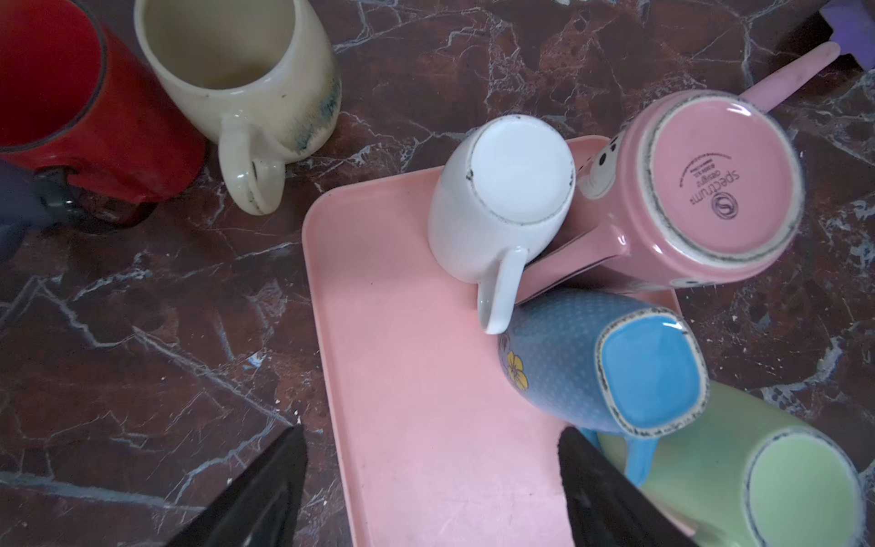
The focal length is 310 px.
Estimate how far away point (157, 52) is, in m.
0.161
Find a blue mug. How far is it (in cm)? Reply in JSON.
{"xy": [599, 356], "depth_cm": 13.4}
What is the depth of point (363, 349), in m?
0.229
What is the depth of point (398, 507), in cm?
21.7
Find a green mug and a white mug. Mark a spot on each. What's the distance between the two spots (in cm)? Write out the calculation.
Green mug: pixel (748, 473), depth ≈ 13.3 cm
White mug: pixel (269, 35), depth ≈ 20.5 cm
Difference in the image plane ≈ 33.8 cm
Depth difference = 20.5 - 13.3 = 7.2 cm
Total distance = √(difference in the image plane² + depth difference²) = √(33.8² + 7.2²) = 34.6 cm
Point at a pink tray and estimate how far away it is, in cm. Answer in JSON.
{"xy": [448, 447], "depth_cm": 22.4}
